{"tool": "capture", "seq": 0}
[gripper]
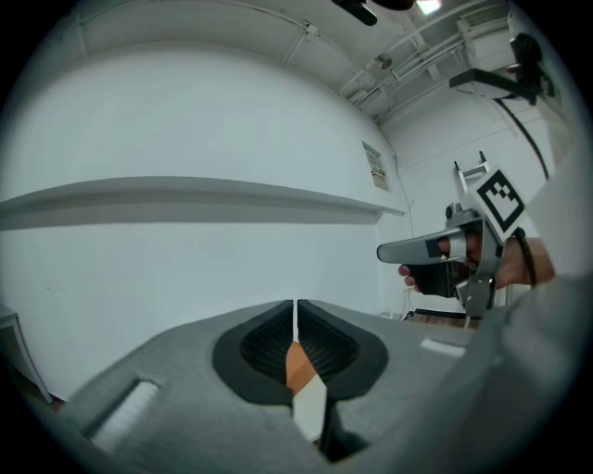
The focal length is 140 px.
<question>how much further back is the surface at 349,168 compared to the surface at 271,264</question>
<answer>257 mm</answer>
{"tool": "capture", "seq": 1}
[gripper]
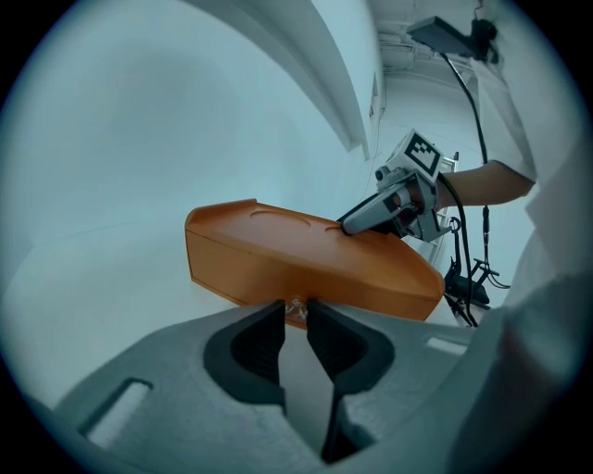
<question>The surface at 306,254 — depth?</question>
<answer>119 mm</answer>
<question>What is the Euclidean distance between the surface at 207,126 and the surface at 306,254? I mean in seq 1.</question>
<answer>407 mm</answer>
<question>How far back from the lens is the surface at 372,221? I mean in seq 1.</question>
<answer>175 mm</answer>
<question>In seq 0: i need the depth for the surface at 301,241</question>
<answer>865 mm</answer>
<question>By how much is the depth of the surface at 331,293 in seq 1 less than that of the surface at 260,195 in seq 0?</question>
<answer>653 mm</answer>
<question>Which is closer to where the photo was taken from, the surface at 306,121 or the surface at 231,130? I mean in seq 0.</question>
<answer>the surface at 231,130</answer>
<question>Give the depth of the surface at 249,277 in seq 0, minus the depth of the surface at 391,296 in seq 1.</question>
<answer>574 mm</answer>
